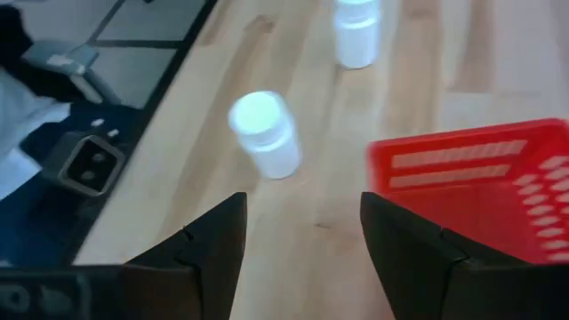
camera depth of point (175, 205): 255mm
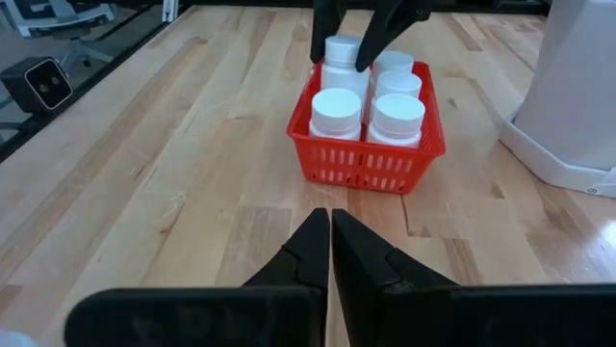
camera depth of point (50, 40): 2151mm
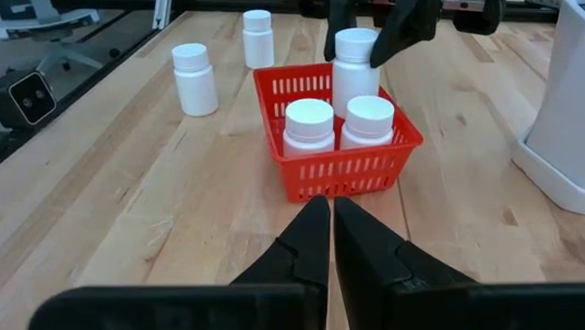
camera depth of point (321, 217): 88mm
